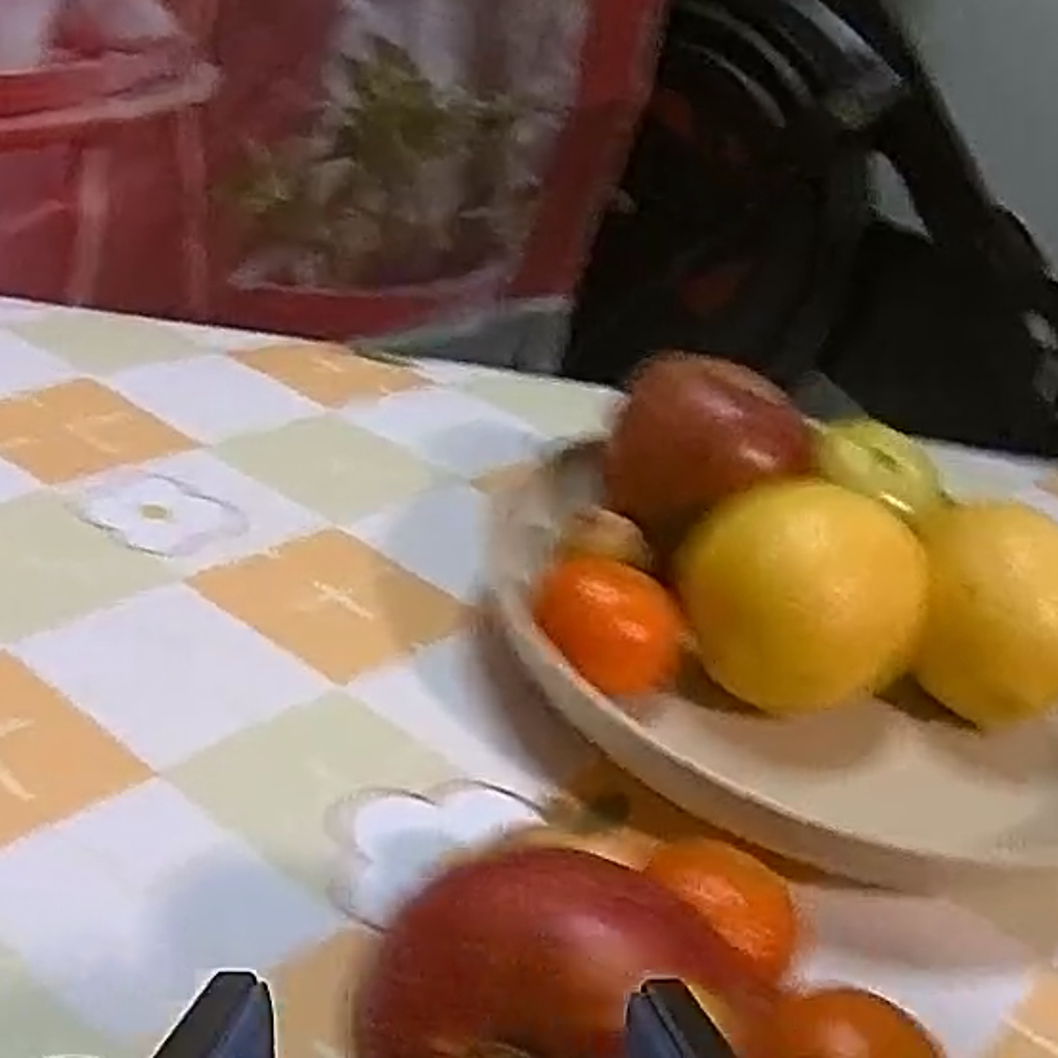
how wide the orange at pixel (615, 626) is in mm? Tell me briefly. Roughly 39 mm.
i need the depth for the orange at pixel (615, 626)
Measure in mm. Tell me briefly. Roughly 335 mm.
Depth check: which is nearer the camera, the shallow beige plate or the dark red apple at pixel (496, 988)? Tell me briefly. The dark red apple is in front.
What's the straight distance from the shallow beige plate at pixel (890, 791) over to the orange at pixel (615, 626) in mm? Tell me briefly. Around 81 mm, point to point.
